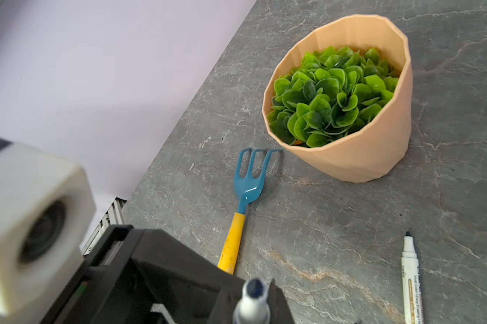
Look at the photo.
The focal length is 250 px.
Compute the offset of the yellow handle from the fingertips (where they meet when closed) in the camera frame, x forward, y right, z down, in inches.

(10.2, -1.0, 2.7)

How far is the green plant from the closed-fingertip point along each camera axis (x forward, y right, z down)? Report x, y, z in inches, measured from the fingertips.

(5.3, 3.1, -4.3)

